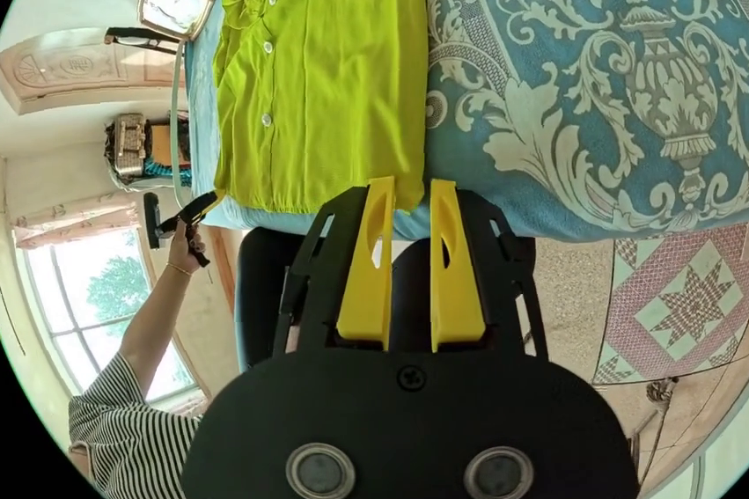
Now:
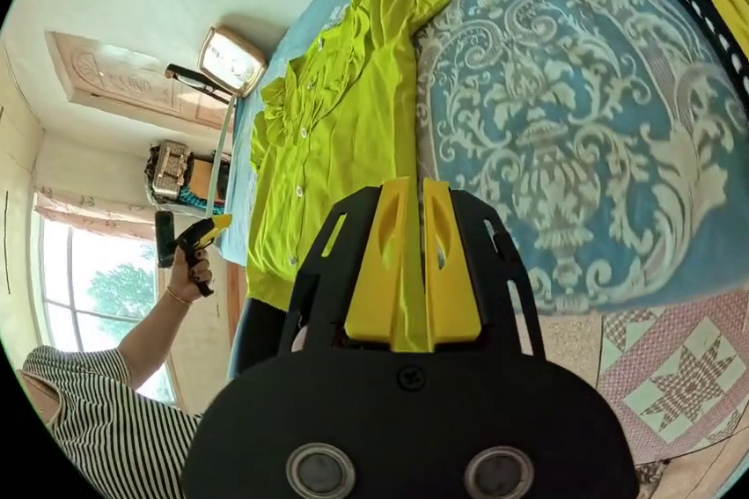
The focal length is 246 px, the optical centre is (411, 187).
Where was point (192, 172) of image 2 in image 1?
[151, 140]
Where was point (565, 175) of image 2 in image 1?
[683, 73]
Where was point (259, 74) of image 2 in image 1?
[206, 9]
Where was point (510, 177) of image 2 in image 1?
[620, 67]
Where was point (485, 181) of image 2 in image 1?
[588, 70]
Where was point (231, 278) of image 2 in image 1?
[216, 239]
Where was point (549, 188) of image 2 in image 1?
[669, 86]
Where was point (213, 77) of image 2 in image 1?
[156, 28]
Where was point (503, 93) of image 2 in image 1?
out of view
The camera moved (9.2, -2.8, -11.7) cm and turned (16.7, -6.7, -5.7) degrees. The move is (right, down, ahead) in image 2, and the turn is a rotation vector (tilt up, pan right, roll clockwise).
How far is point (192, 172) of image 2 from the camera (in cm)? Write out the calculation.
In image 1: (151, 140)
Lens distortion: too large to triangulate
Depth ≈ 257.4 cm
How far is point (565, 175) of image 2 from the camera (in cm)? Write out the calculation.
In image 1: (683, 73)
Lens distortion: too large to triangulate
Depth ≈ 22.3 cm
